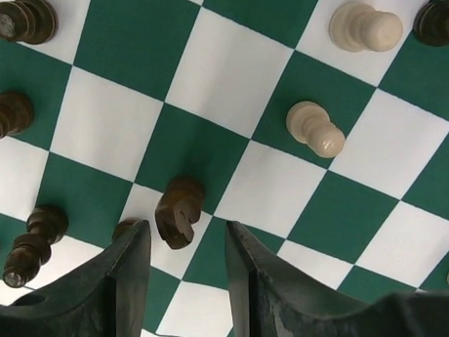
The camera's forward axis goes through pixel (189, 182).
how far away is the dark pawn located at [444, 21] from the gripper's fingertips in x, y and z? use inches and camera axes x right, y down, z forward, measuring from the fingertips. [3.4, -2.8, -1.0]
